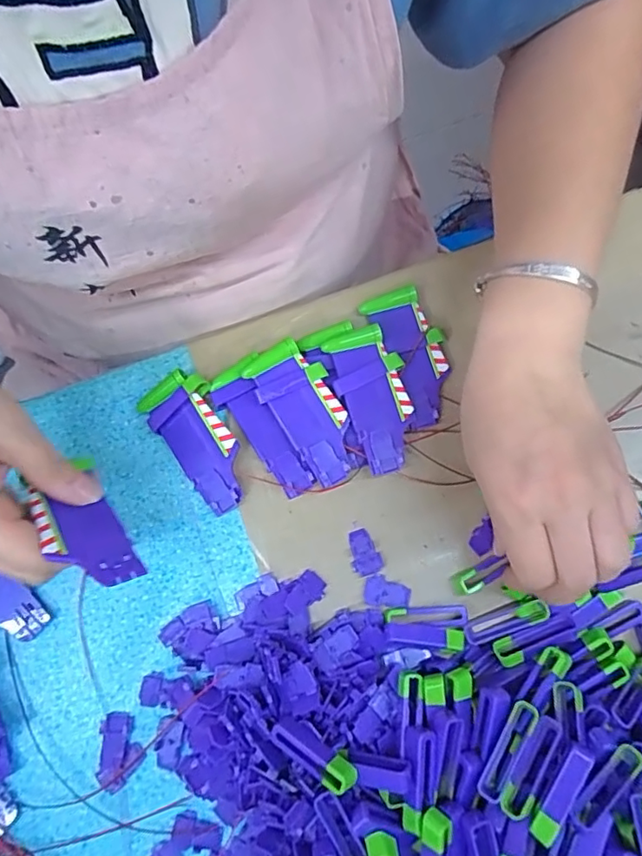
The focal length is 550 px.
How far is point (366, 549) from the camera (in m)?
0.33
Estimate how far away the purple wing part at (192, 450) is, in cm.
34.0
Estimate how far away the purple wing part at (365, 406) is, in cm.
34.0
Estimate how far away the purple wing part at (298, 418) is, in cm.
33.8
